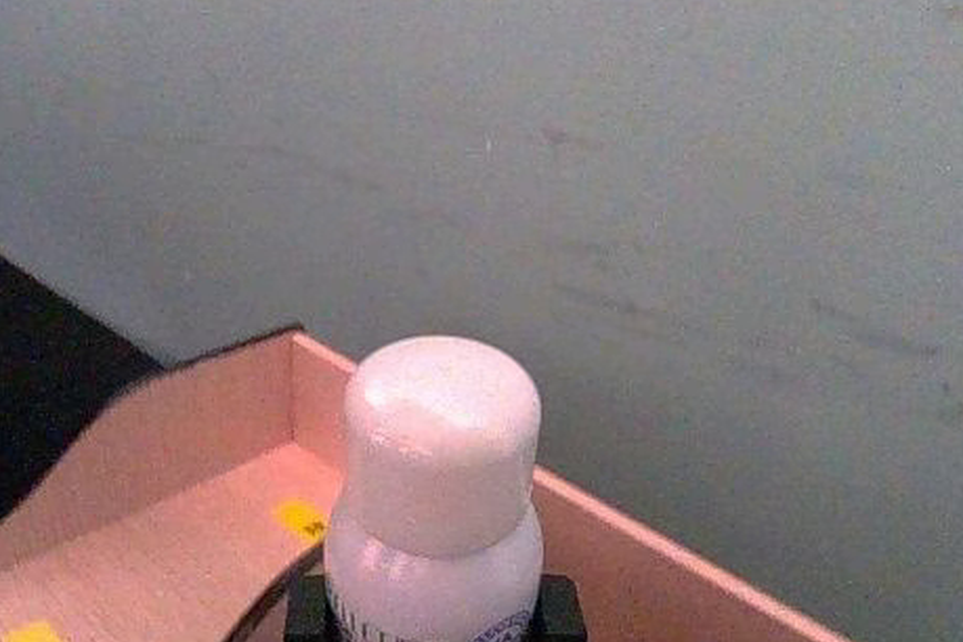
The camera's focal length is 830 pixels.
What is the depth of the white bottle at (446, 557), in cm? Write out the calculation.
Real size ≈ 3.8 cm
Endpoints: (326, 561), (542, 555)
Apparent size = √((542 − 326)² + (561 − 555)²) = 216 px
Distance from the camera = focal length × real size ÷ apparent size = 830 × 3.8 ÷ 216 = 14.6 cm
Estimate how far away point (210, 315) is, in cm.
54.6
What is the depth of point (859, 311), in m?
0.26
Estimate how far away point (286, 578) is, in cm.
23.3
